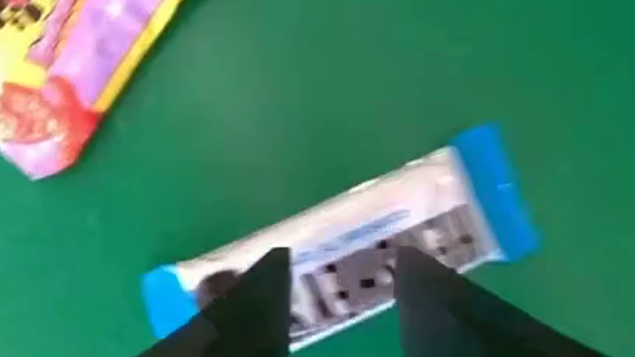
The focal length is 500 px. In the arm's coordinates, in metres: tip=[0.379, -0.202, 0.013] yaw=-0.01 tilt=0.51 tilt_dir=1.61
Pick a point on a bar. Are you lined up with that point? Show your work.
Bar: at (337, 257)
Going straight down, the gripper lands at: (347, 272)
Error right in the image ~ -0.002 m
Error up in the image ~ 0.004 m
Image right, in the arm's axes = (cos(yaw), sin(yaw)) = (cos(-0.01), sin(-0.01)) = (1.000, -0.010)
Image up, in the arm's axes = (-sin(yaw), cos(yaw)) = (0.010, 1.000)
Move = error right * image right + error up * image up = -0.002 * (1.000, -0.010) + 0.004 * (0.010, 1.000) = (-0.002, 0.004) m
Target = tip + move = (0.379, -0.202) + (-0.002, 0.004) = (0.377, -0.198) m
Length of the move = sqrt((-0.002)**2 + 0.004**2) = 0.004 m
Lined up (within 0.02 m)? 0.004 < 0.02, so yes
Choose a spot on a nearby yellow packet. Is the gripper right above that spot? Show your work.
Nearby yellow packet: at (22, 17)
Going straight down, the gripper lands at: (347, 272)
Error right in the image ~ -0.083 m
Error up in the image ~ 0.065 m
Image right, in the arm's axes = (cos(yaw), sin(yaw)) = (cos(-0.01), sin(-0.01)) = (1.000, -0.010)
Image up, in the arm's axes = (-sin(yaw), cos(yaw)) = (0.010, 1.000)
Move = error right * image right + error up * image up = -0.083 * (1.000, -0.010) + 0.065 * (0.010, 1.000) = (-0.082, 0.066) m
Target = tip + move = (0.379, -0.202) + (-0.082, 0.066) = (0.297, -0.136) m
Length of the move = sqrt((-0.082)**2 + 0.066**2) = 0.105 m
Lined up (within 0.02 m)? 0.105 >= 0.02, so no
